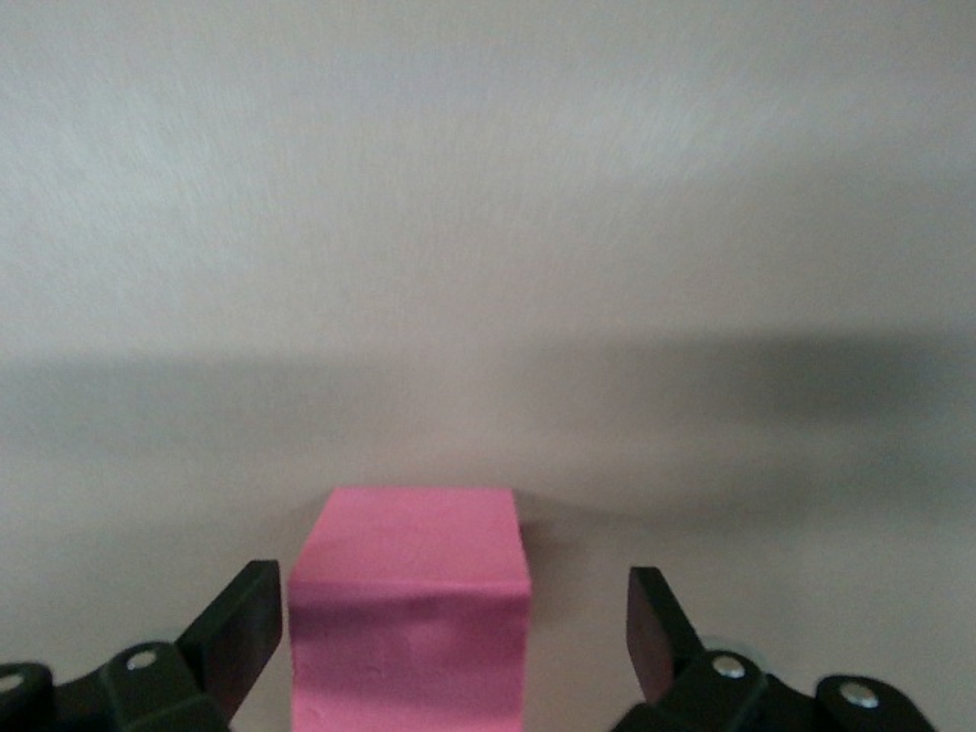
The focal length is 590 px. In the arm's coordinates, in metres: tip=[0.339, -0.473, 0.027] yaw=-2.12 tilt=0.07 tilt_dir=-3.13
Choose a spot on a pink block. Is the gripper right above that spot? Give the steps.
Pink block: at (409, 612)
Going straight down, the gripper lands at: (455, 596)
Offset right in the picture ≈ -0.010 m
Offset up in the picture ≈ 0.009 m (measured in the arm's xy plane; from this camera angle, the point appears below the landing spot)
Picture right, in the arm's axes = (cos(yaw), sin(yaw)) = (cos(-2.12), sin(-2.12)) = (-0.522, -0.853)
Picture up, in the arm's axes = (-sin(yaw), cos(yaw)) = (0.853, -0.522)
Move = offset right × picture right + offset up × picture up = -0.010 × (-0.522, -0.853) + 0.009 × (0.853, -0.522) = (0.013, 0.004) m
New position = tip + move = (0.339, -0.473) + (0.013, 0.004) = (0.352, -0.469) m
Distance to move = √(0.013² + 0.004²) = 0.014 m
Lined up (within 0.02 m)? 0.014 < 0.02, so yes
